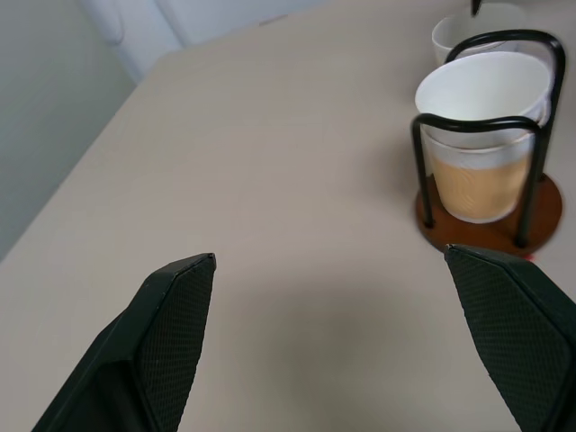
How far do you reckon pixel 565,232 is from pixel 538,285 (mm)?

Estimated: 244 mm.

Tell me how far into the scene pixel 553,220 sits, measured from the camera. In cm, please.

About 25.8 cm.

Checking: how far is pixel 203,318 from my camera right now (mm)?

It's roughly 94 mm from the lens.

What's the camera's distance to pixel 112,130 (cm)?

The depth is 66.2 cm.

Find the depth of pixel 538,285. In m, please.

About 0.071 m from the camera.

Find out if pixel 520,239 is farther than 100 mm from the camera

Yes

